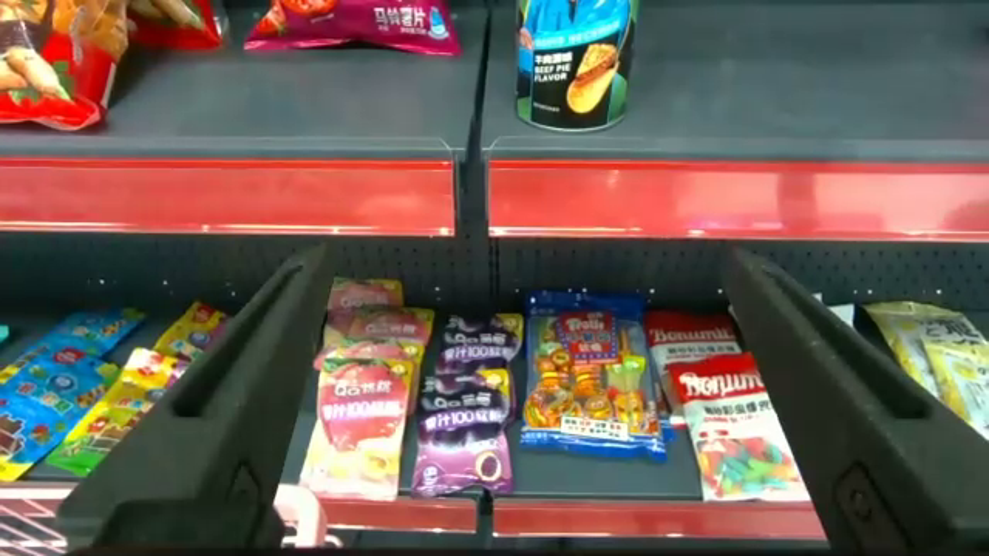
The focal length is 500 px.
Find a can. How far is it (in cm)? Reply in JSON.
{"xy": [575, 33], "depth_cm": 24.3}
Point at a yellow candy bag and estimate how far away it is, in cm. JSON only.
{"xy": [915, 325], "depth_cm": 69.7}
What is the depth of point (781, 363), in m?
0.10
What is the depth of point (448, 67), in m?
0.35
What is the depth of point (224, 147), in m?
0.26
